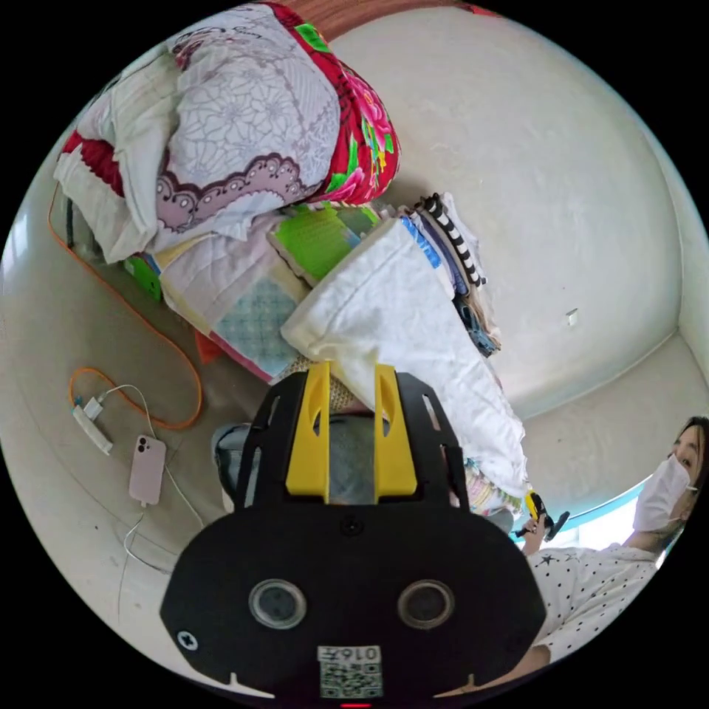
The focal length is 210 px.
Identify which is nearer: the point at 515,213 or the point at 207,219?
the point at 207,219

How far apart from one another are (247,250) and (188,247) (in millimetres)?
91

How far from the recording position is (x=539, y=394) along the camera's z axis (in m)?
1.54

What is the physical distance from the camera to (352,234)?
0.40 m

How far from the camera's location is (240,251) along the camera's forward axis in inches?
10.03

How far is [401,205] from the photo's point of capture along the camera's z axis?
818mm

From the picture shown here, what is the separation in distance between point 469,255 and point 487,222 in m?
0.40

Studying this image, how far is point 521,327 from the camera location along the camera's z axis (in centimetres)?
117.6

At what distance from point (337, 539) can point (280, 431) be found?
4.8cm

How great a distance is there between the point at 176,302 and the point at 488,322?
1.07m

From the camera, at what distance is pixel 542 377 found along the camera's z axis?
1.41 m

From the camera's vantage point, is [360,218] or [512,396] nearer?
[360,218]

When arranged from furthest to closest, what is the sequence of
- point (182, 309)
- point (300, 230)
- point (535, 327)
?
point (535, 327), point (300, 230), point (182, 309)

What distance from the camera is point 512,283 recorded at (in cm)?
100.1

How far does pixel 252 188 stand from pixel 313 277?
0.515 ft

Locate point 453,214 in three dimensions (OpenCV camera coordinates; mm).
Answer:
(445, -666, 750)

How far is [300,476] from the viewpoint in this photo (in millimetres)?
63

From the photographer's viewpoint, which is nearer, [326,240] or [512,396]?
[326,240]

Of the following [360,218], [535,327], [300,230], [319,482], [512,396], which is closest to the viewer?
[319,482]

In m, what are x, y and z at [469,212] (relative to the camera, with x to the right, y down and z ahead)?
(0.580, -0.761, 0.813)

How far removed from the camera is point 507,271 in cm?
96.3

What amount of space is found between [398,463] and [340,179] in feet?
1.36

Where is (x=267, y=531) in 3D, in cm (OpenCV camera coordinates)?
(-2.4, 4.6, 4.2)
